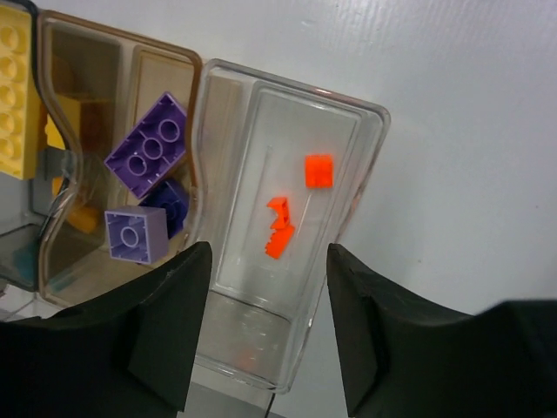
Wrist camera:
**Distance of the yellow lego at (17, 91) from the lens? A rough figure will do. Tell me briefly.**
The yellow lego at (17, 91) sits about 195 mm away.

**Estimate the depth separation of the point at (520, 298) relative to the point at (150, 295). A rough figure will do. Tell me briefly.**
121 mm, approximately.

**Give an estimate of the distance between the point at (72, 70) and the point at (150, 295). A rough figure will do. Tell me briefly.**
Straight line: 158 mm.

